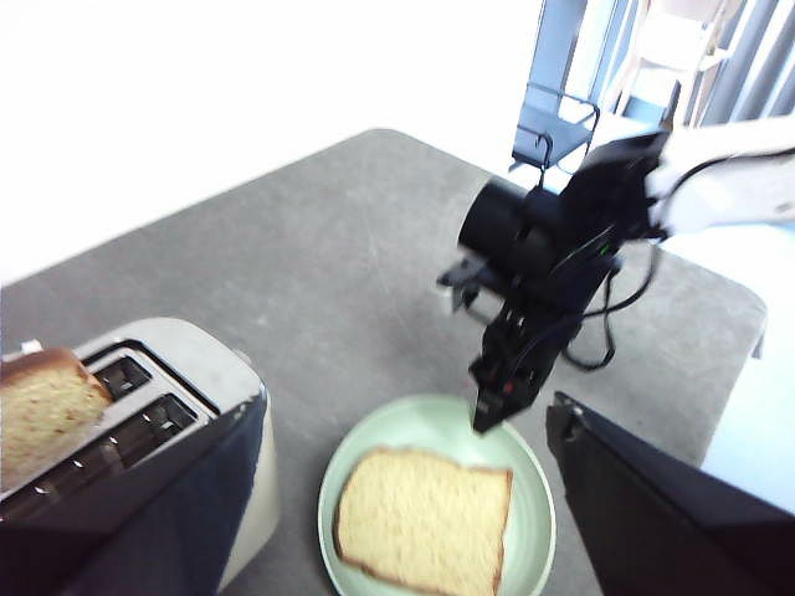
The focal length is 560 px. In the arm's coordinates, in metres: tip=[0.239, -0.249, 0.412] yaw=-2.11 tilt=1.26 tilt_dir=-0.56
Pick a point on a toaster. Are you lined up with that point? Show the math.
Toaster: pixel (186, 373)
Where the gripper would land, going straight down: below the image
Error right in the image ≈ -0.150 m
Error up in the image ≈ 0.208 m
Image right, in the arm's axes = (cos(yaw), sin(yaw)) = (cos(-2.11), sin(-2.11)) = (-0.513, -0.858)
Image up, in the arm's axes = (-sin(yaw), cos(yaw)) = (0.858, -0.513)
Move = error right × image right + error up × image up = -0.150 × (-0.513, -0.858) + 0.208 × (0.858, -0.513) = (0.255, 0.022) m
Goal = tip + move = (0.239, -0.249) + (0.255, 0.022) = (0.494, -0.227) m
Length of the move = √(0.255² + 0.022²) = 0.256 m
Lined up (within 0.02 m)? 0.256 ≥ 0.02, so no
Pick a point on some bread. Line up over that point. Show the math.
Bread: pixel (424, 519)
Where the gripper would land, going straight down: below the image
Error right in the image ≈ 0.039 m
Error up in the image ≈ 0.189 m
Image right, in the arm's axes = (cos(yaw), sin(yaw)) = (cos(-2.11), sin(-2.11)) = (-0.513, -0.858)
Image up, in the arm's axes = (-sin(yaw), cos(yaw)) = (0.858, -0.513)
Move = error right × image right + error up × image up = 0.039 × (-0.513, -0.858) + 0.189 × (0.858, -0.513) = (0.142, -0.130) m
Goal = tip + move = (0.239, -0.249) + (0.142, -0.130) = (0.381, -0.379) m
Length of the move = √(0.142² + (-0.130)²) = 0.193 m
Lined up before moving (within 0.02 m)? 0.193 ≥ 0.02, so no
